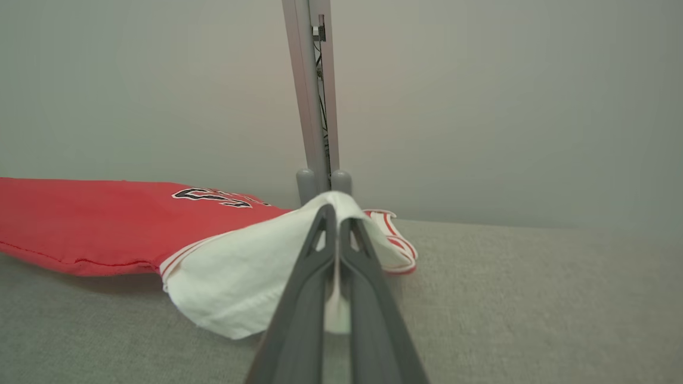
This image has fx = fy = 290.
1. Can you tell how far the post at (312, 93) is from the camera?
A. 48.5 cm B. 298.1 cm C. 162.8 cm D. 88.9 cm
A
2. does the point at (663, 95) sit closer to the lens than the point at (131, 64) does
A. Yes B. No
A
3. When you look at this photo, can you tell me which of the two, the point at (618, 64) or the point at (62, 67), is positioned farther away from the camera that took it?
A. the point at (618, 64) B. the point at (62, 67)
B
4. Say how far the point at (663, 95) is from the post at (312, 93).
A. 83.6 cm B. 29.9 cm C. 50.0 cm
C
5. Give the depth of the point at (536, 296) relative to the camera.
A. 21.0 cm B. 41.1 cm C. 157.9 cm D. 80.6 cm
A
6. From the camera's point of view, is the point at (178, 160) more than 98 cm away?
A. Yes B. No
B
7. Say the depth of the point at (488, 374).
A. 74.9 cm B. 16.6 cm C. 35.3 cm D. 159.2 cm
B
